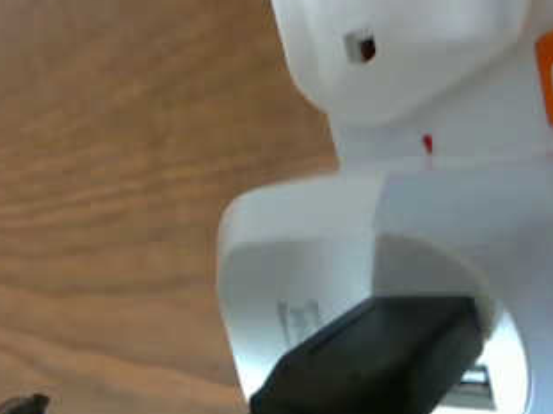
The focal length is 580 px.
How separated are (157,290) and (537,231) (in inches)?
6.30

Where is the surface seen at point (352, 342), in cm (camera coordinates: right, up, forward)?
(0.9, -1.5, 6.4)

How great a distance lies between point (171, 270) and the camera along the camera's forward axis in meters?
0.200

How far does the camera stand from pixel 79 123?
0.212m

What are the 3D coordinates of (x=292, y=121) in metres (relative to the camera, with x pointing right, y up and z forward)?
(0.005, 0.022, 0.153)

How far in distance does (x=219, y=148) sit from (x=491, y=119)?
0.093 m

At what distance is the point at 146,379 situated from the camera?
0.745ft

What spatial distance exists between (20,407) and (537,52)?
0.326 feet

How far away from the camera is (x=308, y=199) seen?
8.9 cm

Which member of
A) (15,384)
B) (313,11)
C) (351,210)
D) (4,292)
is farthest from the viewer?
(15,384)

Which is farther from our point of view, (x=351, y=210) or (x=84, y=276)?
(x=84, y=276)

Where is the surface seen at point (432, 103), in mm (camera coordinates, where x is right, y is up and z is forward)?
(27, 18, 100)

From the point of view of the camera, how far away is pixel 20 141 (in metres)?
0.239

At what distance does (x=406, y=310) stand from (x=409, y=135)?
1.74 inches

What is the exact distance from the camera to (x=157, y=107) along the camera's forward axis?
0.184 metres

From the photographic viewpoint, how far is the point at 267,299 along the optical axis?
0.093 m

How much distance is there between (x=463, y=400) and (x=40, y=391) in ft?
0.865

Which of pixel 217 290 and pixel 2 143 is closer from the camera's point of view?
pixel 217 290

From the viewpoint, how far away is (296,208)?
3.53 inches

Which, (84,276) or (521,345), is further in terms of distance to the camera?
(84,276)

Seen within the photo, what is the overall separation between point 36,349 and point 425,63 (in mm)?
246

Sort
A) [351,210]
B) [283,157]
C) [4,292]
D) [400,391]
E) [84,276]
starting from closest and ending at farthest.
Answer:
[400,391] → [351,210] → [283,157] → [84,276] → [4,292]

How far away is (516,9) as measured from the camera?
0.284 feet
